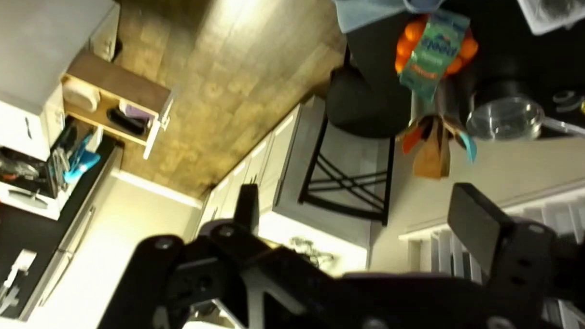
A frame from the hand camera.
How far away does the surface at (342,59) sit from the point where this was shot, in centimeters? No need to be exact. 211
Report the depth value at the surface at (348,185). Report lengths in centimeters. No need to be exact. 218
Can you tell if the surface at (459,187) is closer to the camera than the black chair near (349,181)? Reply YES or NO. YES
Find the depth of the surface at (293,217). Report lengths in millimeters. 2092
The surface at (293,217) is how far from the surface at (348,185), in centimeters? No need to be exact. 40
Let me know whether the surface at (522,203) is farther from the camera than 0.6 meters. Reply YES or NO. YES
